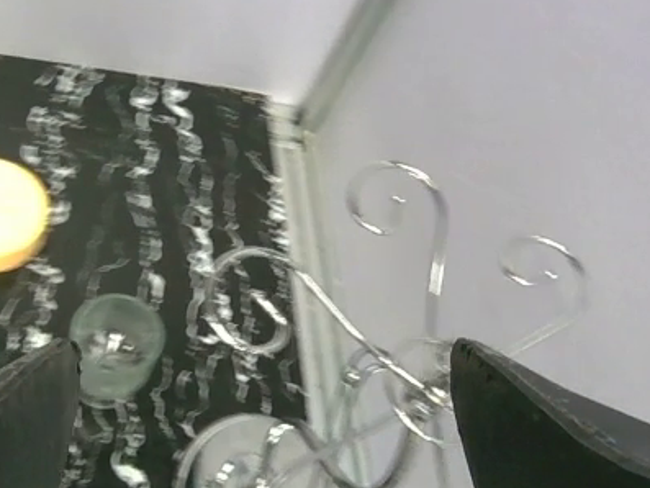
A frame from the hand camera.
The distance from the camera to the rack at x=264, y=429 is 0.609 metres.
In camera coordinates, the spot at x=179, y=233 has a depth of 0.685 metres.
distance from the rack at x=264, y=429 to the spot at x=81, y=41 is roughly 0.477 metres
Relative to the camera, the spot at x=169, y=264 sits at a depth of 0.662 metres.
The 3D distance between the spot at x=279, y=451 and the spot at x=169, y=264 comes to 0.221 metres.
